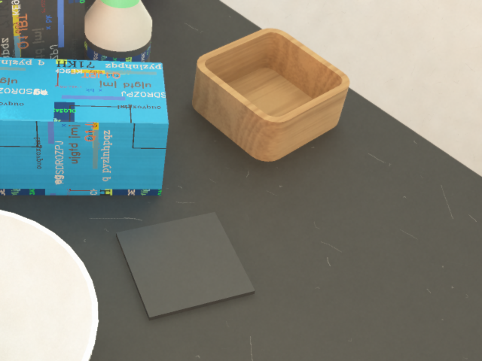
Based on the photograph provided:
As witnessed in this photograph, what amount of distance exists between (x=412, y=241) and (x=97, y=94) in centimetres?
25.1

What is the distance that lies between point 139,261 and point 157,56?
23.6 cm

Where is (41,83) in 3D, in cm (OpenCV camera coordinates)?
(-13.6, -6.6, 54.1)

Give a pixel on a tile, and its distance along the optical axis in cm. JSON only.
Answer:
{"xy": [183, 265], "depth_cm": 53.4}

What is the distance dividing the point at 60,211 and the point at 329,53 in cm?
57.3

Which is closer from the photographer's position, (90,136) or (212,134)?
(90,136)

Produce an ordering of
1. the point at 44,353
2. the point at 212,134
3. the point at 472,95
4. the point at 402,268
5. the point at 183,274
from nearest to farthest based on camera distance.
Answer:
the point at 44,353, the point at 183,274, the point at 402,268, the point at 212,134, the point at 472,95

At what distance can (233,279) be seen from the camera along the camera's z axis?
1.744 ft

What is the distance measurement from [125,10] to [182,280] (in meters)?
0.203

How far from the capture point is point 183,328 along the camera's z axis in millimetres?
502

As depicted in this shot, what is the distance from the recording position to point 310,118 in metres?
0.624

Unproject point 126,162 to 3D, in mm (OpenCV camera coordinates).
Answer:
(-80, -12, 552)

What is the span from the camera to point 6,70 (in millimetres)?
546

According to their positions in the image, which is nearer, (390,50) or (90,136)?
(90,136)

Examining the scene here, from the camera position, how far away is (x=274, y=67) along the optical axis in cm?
70.3

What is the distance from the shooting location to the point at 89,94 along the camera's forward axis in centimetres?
54.0

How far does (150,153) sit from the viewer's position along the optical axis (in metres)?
0.549

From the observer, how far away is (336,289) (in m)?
0.543
